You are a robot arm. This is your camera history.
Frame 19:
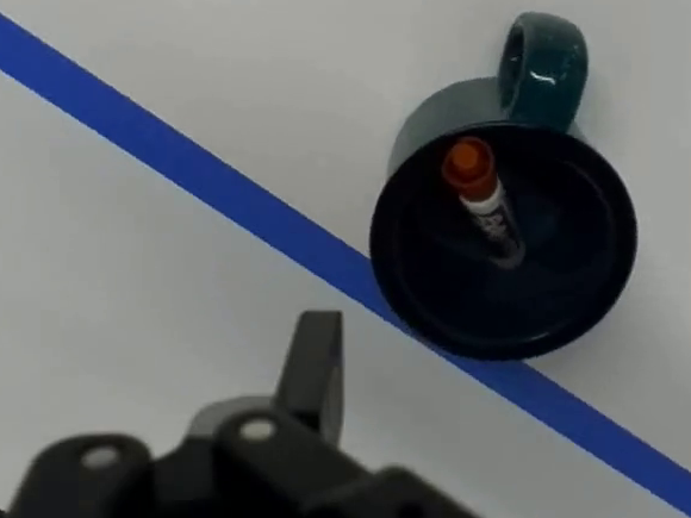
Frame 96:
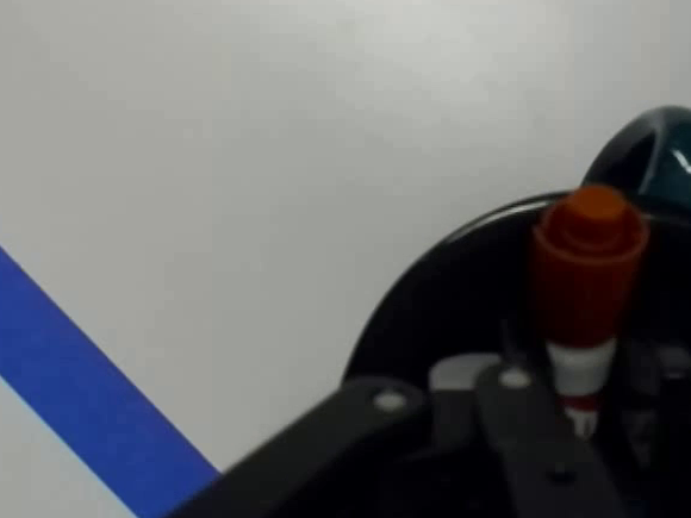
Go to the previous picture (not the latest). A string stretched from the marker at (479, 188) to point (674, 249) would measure 16.0 cm.
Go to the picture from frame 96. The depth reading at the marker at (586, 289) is 14.6 cm.
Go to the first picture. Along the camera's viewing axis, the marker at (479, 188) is 31.8 cm out.
